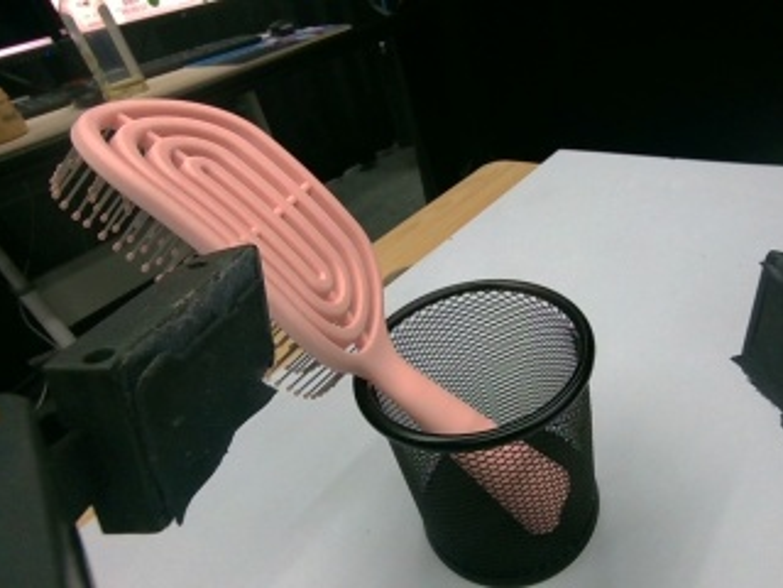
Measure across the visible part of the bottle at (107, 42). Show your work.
True size: about 8.3 cm
Endpoints: (82, 55), (122, 36)
Apparent size = sqrt((122 - 82)^2 + (55 - 36)^2) = 44 px
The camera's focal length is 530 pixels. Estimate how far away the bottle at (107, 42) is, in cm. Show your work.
Distance from the camera = focal length * true size / apparent size = 530 * 8.3 / 44 = 100.0 cm
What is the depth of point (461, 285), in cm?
23.0
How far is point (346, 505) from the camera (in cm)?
26.9
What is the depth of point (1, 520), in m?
0.047
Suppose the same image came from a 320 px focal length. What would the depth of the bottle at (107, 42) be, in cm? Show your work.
Distance from the camera = focal length * true size / apparent size = 320 * 8.3 / 44 = 60.4 cm
